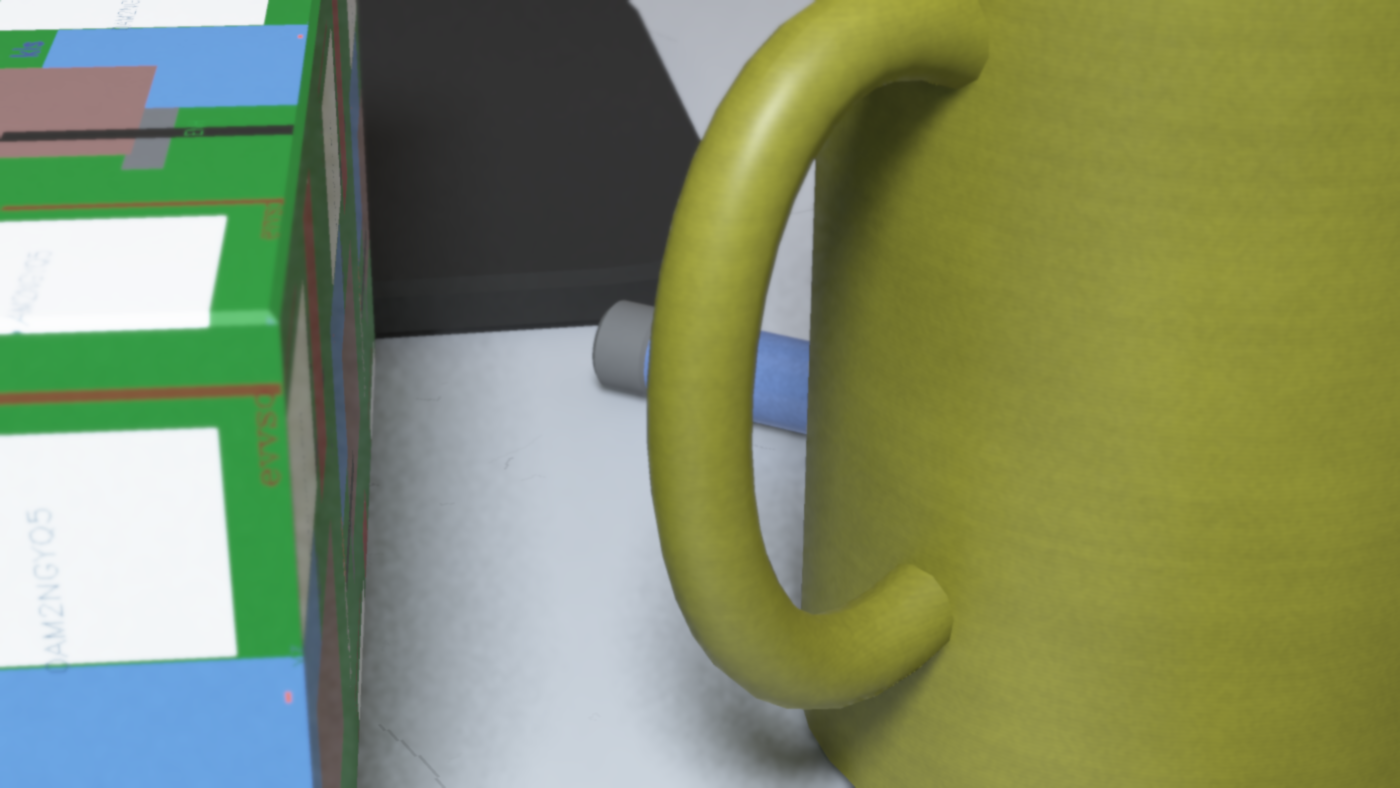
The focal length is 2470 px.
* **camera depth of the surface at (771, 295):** 411 mm
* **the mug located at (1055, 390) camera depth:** 242 mm
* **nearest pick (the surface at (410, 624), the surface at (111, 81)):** The surface at (111, 81)
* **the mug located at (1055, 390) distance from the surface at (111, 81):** 96 mm
